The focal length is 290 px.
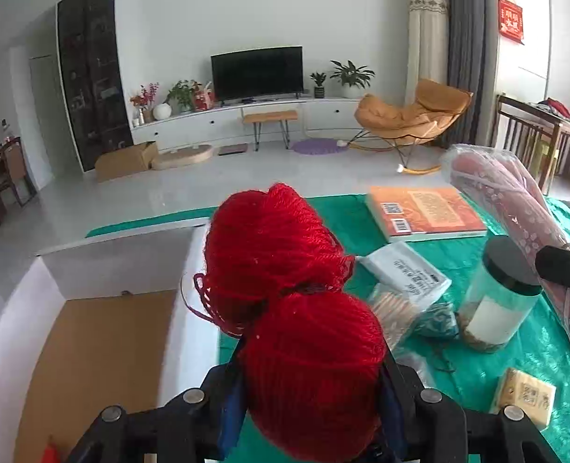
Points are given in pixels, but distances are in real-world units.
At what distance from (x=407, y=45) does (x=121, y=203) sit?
119.67 inches

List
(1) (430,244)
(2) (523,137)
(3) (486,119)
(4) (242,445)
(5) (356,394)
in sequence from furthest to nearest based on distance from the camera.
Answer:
(3) (486,119), (2) (523,137), (1) (430,244), (4) (242,445), (5) (356,394)

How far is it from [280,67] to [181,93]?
1017 mm

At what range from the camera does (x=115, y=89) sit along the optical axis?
2395mm

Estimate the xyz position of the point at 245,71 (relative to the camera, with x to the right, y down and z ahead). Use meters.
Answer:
(-0.416, -1.588, 2.507)

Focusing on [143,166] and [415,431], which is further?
[143,166]

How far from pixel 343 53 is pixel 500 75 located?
4.851ft

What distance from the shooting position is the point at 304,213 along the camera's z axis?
11.4 centimetres

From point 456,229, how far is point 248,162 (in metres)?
2.125

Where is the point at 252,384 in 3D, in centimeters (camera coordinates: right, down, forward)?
(-1.2, 5.1, 8.6)

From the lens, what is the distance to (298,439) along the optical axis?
0.081 meters

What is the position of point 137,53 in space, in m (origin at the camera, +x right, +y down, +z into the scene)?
(-1.564, -1.908, 2.305)

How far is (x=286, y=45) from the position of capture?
2381 millimetres

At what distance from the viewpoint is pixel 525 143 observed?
1.588 meters

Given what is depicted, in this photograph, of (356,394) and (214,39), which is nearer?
(356,394)

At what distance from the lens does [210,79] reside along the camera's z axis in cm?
255.1

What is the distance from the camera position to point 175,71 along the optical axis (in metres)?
2.475

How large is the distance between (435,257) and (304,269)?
1.327 feet

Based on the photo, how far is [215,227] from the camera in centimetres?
11.1

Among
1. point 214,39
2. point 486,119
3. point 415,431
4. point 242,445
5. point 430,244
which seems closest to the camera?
point 415,431

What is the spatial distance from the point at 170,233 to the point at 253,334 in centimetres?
29.9

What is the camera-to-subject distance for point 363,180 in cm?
191.3

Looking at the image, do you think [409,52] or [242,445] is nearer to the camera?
[242,445]
